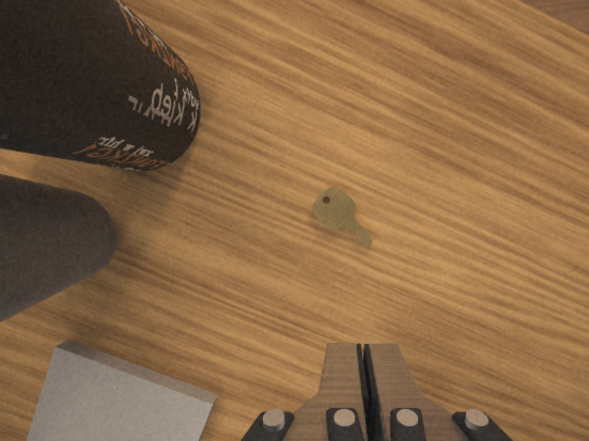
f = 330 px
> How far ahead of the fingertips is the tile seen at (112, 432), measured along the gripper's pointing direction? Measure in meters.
About 0.060 m along the axis.
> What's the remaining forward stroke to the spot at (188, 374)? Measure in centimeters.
Around 7.5 cm to go.
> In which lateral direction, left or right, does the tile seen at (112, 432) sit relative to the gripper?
My answer: left.
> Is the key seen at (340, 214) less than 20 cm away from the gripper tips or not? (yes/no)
Yes
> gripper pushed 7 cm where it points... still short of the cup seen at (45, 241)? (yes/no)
No
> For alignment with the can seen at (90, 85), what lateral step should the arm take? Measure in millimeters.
Maybe 80 mm to the left.
